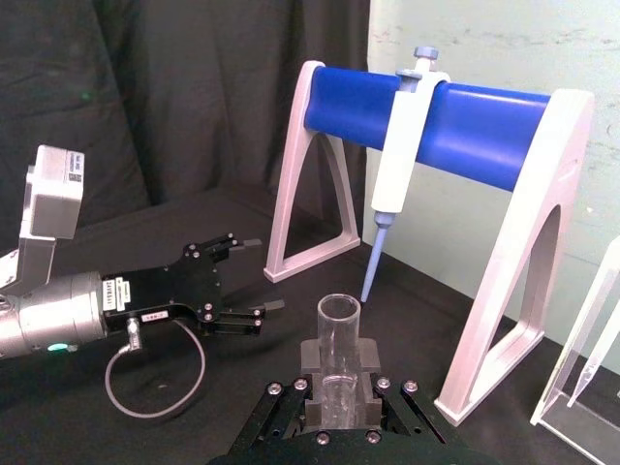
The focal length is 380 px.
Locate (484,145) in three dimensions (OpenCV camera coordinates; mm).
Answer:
(135, -67, 291)

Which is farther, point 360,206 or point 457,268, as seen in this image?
point 360,206

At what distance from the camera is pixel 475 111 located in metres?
0.296

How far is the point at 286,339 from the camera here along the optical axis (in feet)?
1.422

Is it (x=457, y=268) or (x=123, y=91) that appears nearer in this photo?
(x=123, y=91)

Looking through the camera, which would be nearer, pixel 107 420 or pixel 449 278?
pixel 107 420

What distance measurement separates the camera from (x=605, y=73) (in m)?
0.540

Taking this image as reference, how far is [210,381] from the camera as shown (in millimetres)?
383

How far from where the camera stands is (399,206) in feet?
1.124

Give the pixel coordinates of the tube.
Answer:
(339, 325)

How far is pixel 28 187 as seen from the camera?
210 mm

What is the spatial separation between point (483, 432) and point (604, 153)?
0.483m

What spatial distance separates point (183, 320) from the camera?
0.354 metres

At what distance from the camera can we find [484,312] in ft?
0.986

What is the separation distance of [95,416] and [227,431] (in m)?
0.126

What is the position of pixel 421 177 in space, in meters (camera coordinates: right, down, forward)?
(0.249, -0.123, 0.843)

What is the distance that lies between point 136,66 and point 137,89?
37 mm

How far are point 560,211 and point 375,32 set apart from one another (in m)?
0.646
